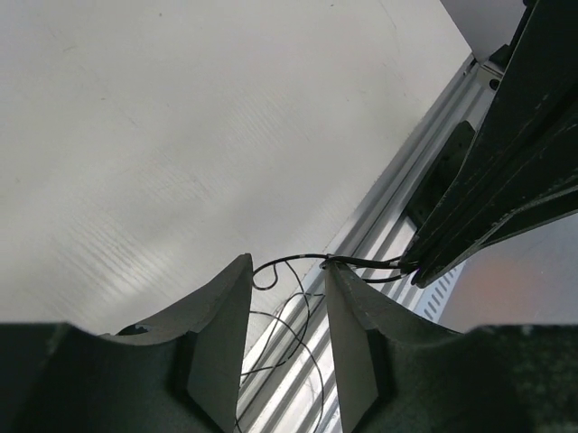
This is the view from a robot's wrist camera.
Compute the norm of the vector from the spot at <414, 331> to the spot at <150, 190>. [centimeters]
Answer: 24.9 centimeters.
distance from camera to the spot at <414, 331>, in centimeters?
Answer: 7.1 centimeters.
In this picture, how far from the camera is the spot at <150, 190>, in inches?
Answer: 10.8 inches.
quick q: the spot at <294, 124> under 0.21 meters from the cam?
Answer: No.
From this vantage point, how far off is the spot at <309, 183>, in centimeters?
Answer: 35.5 centimeters.
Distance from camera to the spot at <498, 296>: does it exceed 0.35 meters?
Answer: Yes.
